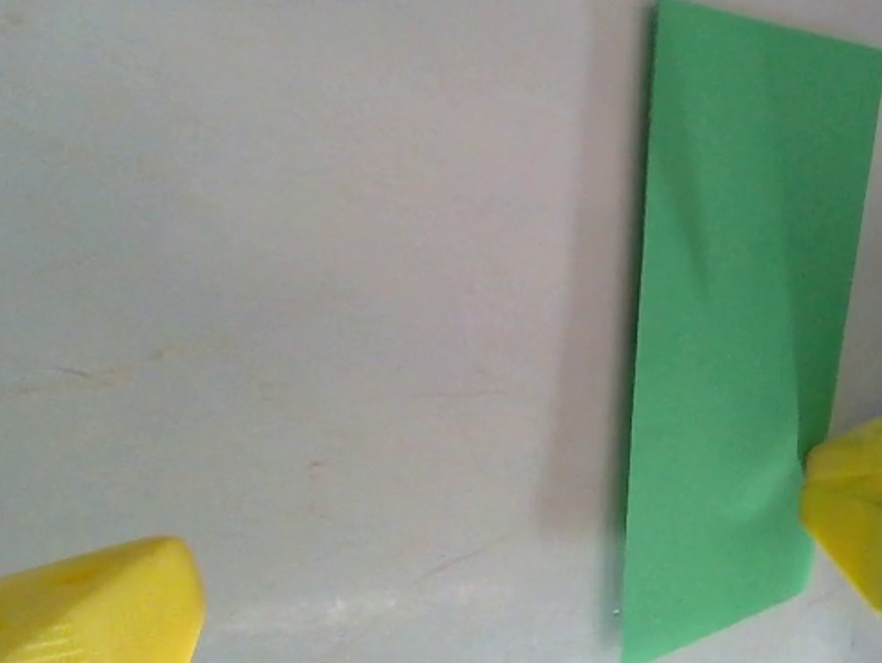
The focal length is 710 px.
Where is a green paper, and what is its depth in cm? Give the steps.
Pixel: (764, 110)
Edges: (730, 624), (771, 23)
Size in pixels = √((771 − 730)² + (624 − 23)²) = 602 px
Real size ≈ 20.4 cm
Depth = focal length × real size / size in pixels = 710 × 20.4 / 602 = 24.1 cm
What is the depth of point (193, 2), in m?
0.14
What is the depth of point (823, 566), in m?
0.28
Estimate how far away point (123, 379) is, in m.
0.14
